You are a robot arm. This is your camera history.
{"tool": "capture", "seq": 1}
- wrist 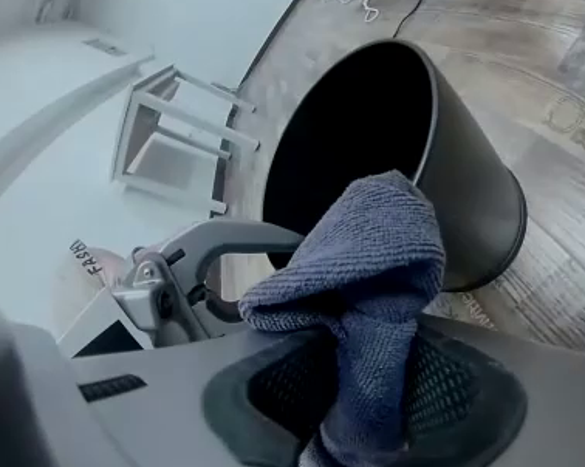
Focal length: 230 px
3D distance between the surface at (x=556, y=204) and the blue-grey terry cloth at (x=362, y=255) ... 30.9 cm
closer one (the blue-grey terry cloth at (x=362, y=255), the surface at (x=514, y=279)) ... The blue-grey terry cloth at (x=362, y=255)
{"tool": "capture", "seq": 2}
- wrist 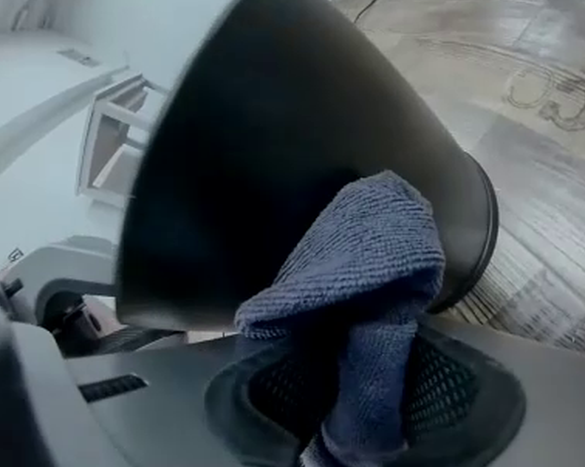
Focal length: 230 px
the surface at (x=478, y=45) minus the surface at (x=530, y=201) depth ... 4.8 cm
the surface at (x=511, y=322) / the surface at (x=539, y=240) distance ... 8.0 cm
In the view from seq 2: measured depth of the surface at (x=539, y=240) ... 13.2 cm
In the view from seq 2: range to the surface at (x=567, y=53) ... 9.0 cm
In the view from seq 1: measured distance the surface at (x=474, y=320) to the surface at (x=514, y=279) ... 8.0 cm
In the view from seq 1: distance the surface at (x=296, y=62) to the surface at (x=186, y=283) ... 153.5 cm
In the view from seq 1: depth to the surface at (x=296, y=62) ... 125.8 cm
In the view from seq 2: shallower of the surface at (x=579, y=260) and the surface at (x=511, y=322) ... The surface at (x=579, y=260)
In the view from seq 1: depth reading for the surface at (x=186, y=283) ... 17.5 cm
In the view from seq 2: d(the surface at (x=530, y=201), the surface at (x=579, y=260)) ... 7.2 cm
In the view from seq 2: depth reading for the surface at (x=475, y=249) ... 16.7 cm
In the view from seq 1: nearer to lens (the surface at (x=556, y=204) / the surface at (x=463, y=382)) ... The surface at (x=463, y=382)
